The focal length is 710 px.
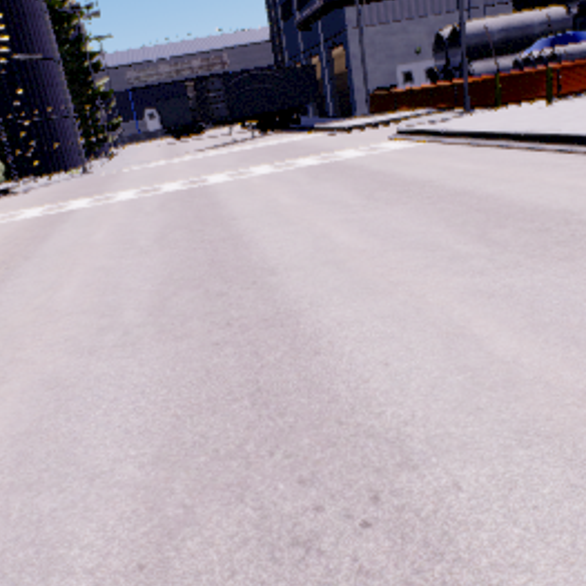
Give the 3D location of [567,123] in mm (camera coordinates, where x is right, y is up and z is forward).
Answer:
(6411, 3825, 17504)

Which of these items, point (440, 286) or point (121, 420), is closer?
point (121, 420)

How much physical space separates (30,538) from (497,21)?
37.6 metres

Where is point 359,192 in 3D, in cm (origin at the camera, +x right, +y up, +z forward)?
(127, 181, 1399)

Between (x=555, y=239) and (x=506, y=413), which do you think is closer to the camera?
(x=506, y=413)

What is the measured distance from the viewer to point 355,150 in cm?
2389

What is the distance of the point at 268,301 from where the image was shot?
7256 mm

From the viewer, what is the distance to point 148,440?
4.43 metres

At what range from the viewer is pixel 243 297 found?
7599 millimetres

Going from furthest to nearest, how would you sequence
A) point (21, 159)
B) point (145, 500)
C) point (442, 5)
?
point (442, 5), point (21, 159), point (145, 500)

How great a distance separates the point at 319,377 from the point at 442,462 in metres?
1.56

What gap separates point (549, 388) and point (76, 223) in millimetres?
14433

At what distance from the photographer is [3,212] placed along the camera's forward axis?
23.6 metres

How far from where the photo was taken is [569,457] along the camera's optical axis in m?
3.43

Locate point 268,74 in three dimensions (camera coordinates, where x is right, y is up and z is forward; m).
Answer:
(-1.54, 13.20, 46.86)

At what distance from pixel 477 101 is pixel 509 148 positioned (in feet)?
52.3

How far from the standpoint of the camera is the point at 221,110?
43.3m

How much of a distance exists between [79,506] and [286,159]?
874 inches

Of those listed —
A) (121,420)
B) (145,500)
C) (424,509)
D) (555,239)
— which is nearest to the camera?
(424,509)

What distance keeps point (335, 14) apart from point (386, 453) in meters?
49.8

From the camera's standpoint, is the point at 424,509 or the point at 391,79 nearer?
the point at 424,509

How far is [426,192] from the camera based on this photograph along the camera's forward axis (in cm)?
1258

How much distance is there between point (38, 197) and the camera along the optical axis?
91.2 ft
